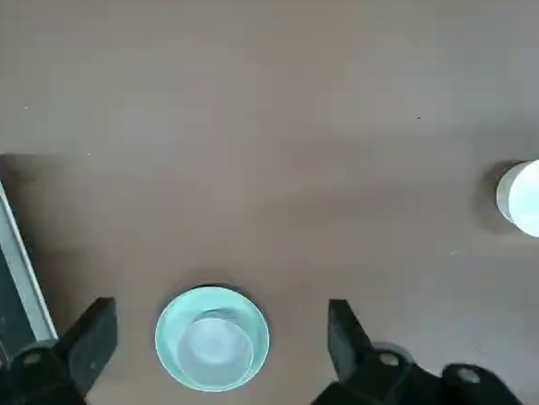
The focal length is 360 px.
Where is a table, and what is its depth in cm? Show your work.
Location: (242, 81)
Endpoints: (6, 182), (491, 182)
Apparent size = 491 - 6 = 485 px
Real size ≈ 76.7 cm
Depth = focal length * real size / apparent size = 360 * 76.7 / 485 = 56.9 cm
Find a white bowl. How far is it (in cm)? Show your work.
Location: (522, 198)
Endpoints: (517, 164), (517, 227)
Apparent size = 227 - 164 = 63 px
Real size ≈ 9.3 cm
Depth = focal length * real size / apparent size = 360 * 9.3 / 63 = 53.1 cm
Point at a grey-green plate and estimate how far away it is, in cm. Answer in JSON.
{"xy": [188, 308], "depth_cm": 58.8}
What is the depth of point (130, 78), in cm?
54.7
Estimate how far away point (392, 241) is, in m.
0.576
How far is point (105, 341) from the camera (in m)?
0.130
